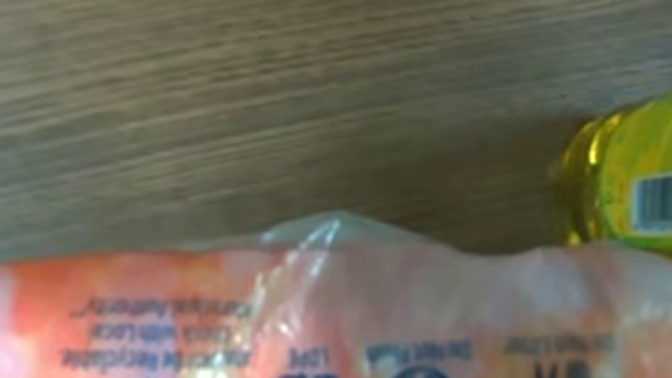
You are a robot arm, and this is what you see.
The spot at (62, 297): more than 100 millimetres from the lens or not? -> Nope
The spot at (3, 148): more than 300 millimetres from the lens or not? -> Nope
The spot at (168, 95): more than 100 millimetres from the lens or not? -> Yep
The spot at (277, 308): more than 30 millimetres from the lens or not? -> Yep
The spot at (211, 38): more than 530 millimetres from the lens or not? -> Nope
